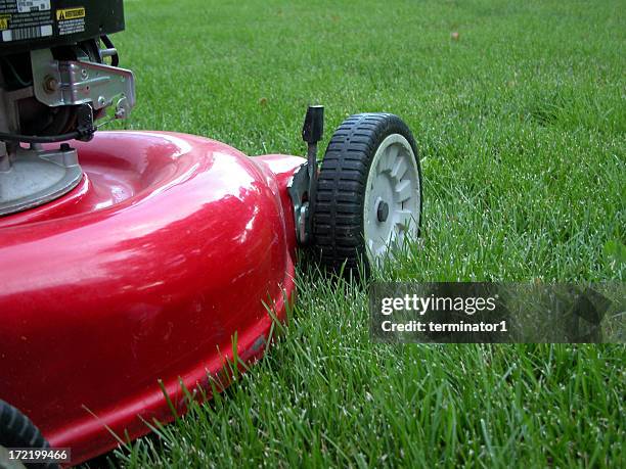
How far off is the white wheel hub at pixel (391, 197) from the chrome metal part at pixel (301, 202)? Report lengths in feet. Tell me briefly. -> Estimated: 0.6 ft.
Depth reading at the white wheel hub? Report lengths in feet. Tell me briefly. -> I'd estimate 5.2 ft.
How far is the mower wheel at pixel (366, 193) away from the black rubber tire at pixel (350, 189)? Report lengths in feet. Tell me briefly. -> Best guess: 0.1 ft.
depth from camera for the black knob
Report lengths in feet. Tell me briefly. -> Close to 4.9 ft.
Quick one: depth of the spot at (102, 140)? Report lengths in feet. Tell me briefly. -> About 5.0 ft from the camera.
